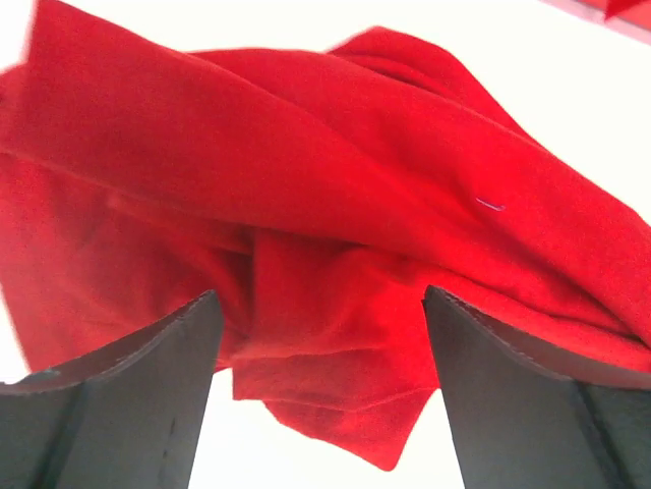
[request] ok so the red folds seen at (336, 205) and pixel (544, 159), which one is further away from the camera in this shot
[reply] pixel (544, 159)
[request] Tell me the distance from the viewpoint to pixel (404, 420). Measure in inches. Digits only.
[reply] 7.9
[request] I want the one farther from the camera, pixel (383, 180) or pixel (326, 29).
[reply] pixel (326, 29)
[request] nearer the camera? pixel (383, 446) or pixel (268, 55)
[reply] pixel (268, 55)
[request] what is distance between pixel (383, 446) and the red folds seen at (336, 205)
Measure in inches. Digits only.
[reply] 5.1
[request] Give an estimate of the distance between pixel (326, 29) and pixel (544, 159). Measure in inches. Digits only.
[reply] 5.2
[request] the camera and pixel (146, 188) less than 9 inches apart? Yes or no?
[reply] yes
